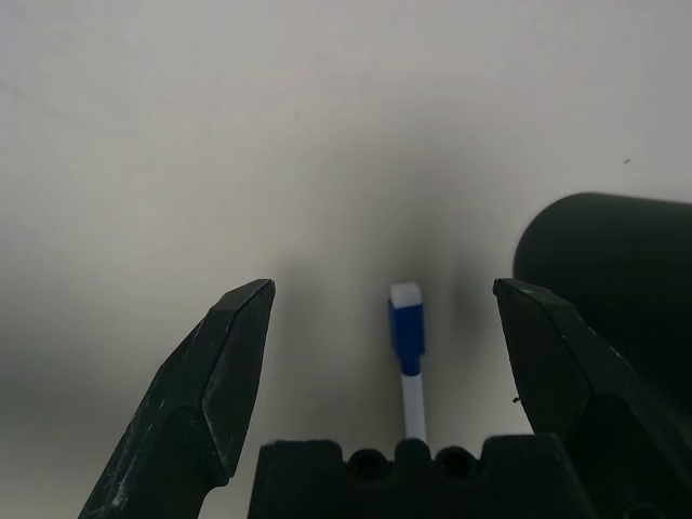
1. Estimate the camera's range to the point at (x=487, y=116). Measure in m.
0.160 m, roughly.
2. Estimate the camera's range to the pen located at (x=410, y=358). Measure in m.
0.176 m, roughly.
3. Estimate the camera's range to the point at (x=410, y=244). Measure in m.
0.171 m, roughly.
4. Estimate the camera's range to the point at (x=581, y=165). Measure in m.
0.171 m, roughly.
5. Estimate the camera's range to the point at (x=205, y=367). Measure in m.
0.081 m, roughly.
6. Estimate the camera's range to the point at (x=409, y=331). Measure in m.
0.172 m, roughly.
